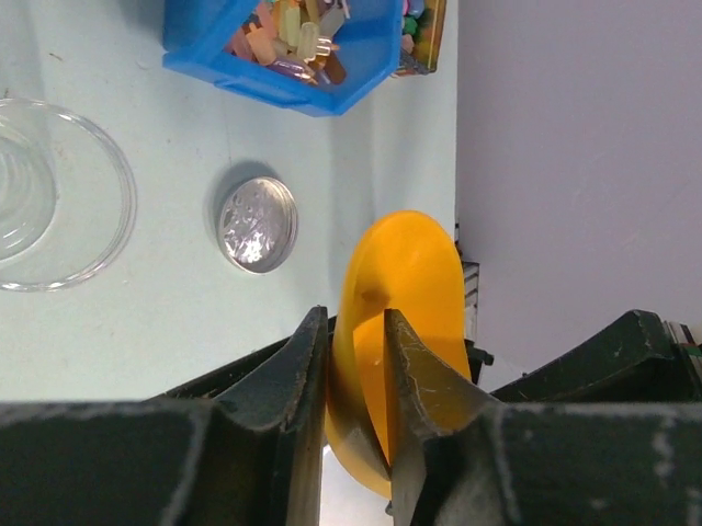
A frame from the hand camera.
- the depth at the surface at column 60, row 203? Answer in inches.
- 11.9 inches
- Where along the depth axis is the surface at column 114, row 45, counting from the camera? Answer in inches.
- 12.5 inches
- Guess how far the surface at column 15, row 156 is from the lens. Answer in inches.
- 11.0 inches
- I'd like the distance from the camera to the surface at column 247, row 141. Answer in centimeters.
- 41.2 centimeters
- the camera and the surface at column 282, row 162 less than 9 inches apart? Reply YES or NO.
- NO
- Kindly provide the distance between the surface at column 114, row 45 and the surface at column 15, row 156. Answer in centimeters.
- 9.8 centimeters
